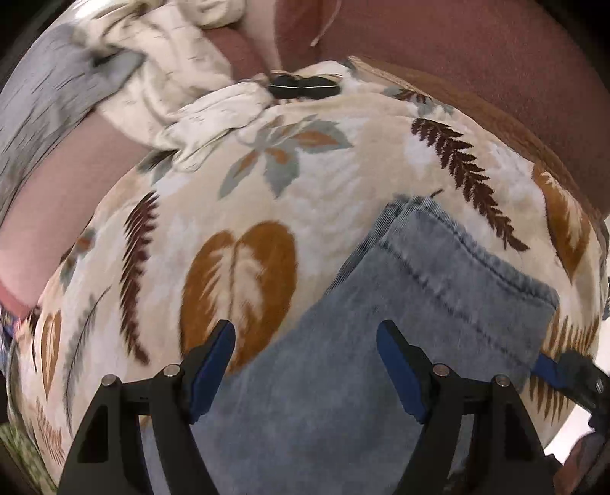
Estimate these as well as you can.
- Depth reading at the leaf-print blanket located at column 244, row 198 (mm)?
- Roughly 231 millimeters
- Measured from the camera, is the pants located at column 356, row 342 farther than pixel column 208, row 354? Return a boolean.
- True
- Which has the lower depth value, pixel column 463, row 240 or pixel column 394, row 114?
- Pixel column 463, row 240
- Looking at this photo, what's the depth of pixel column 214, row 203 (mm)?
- Roughly 236 millimeters
